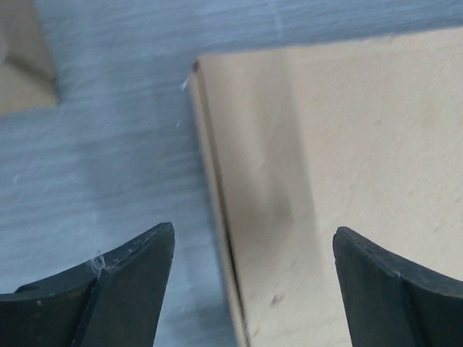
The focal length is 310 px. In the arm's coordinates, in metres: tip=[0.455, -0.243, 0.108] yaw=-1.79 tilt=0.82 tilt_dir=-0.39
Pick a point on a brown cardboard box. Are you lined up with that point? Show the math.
Brown cardboard box: at (27, 73)
Going straight down, the gripper lands at: (243, 220)
Error right in the image: about -0.116 m
Error up in the image: about 0.078 m
Image right, in the arm's axes = (cos(yaw), sin(yaw)) = (cos(-1.79), sin(-1.79)) = (-0.217, -0.976)
Image up, in the arm's axes = (-sin(yaw), cos(yaw)) = (0.976, -0.217)
Move = error right * image right + error up * image up = -0.116 * (-0.217, -0.976) + 0.078 * (0.976, -0.217) = (0.101, 0.096) m
New position = tip + move = (0.455, -0.243) + (0.101, 0.096) = (0.556, -0.147) m
Length of the move = sqrt(0.101^2 + 0.096^2) = 0.139 m
Lined up (within 0.02 m)? 0.139 >= 0.02, so no
